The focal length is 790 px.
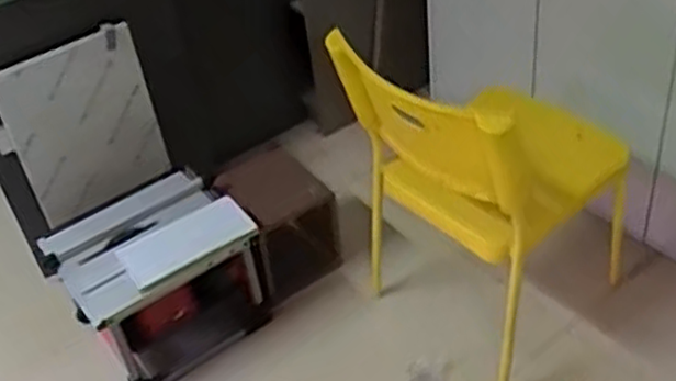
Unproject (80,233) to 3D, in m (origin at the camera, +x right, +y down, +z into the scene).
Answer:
(-0.604, 0.100, 1.875)

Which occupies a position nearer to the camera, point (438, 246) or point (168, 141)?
point (438, 246)

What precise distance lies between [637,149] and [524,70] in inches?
15.95

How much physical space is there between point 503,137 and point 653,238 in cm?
95.0

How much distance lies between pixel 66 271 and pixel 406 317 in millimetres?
814

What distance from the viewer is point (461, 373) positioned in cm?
183.9

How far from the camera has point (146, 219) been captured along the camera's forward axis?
1898 mm

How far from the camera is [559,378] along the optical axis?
5.969 feet

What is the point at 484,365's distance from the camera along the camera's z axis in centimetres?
181.9

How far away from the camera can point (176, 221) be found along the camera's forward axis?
1.88 meters

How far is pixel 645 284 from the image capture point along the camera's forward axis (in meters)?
1.92

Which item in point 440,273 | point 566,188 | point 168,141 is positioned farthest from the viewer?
point 168,141

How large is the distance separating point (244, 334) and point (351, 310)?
0.902 ft

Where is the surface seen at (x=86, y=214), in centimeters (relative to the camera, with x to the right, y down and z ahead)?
(-60.4, 5.8, 191.3)

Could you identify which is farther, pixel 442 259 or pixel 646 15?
pixel 442 259

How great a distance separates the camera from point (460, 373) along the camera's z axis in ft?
6.03

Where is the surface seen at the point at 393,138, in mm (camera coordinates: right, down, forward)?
(118, -109, 1679)

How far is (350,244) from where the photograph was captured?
2440 millimetres

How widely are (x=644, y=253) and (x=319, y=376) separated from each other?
0.92 m

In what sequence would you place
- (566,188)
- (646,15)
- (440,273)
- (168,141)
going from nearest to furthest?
(566,188) < (646,15) < (440,273) < (168,141)

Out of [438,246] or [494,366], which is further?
[438,246]

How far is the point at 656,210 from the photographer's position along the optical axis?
6.689 ft

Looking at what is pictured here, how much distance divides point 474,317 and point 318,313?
1.287 feet
